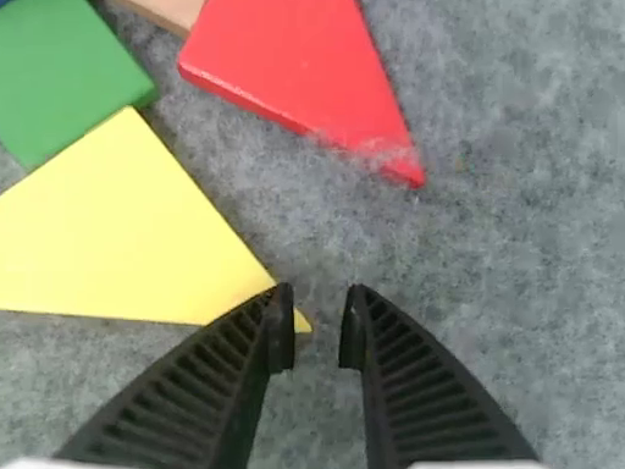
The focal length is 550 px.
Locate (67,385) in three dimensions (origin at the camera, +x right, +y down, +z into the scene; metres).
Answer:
(-0.058, 0.036, 0.135)

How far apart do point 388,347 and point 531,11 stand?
0.11 m

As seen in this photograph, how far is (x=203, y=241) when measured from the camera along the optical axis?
13.4 centimetres

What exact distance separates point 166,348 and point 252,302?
0.107 feet

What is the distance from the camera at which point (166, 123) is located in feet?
0.47

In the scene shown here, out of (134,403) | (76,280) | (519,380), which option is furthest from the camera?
(519,380)

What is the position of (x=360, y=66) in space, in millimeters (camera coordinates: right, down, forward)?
(13, -45, 146)

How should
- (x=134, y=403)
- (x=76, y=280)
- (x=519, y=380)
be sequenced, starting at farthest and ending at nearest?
1. (x=519, y=380)
2. (x=76, y=280)
3. (x=134, y=403)

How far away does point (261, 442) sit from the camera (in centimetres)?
14.0

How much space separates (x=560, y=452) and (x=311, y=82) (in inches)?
4.80

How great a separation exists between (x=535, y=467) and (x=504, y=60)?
0.12 m

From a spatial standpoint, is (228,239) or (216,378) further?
(228,239)

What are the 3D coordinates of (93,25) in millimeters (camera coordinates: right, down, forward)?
(-52, -50, 132)

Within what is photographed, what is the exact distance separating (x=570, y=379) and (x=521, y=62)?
92 millimetres

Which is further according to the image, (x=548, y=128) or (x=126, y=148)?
(x=548, y=128)

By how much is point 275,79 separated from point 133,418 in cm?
8.7

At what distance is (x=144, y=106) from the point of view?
0.14m

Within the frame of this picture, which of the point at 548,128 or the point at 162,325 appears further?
the point at 548,128

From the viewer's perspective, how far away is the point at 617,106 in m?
0.16

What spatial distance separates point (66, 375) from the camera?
135mm

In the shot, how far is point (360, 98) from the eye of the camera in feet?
0.48

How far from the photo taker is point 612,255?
0.525 feet

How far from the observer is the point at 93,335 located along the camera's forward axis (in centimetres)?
13.6
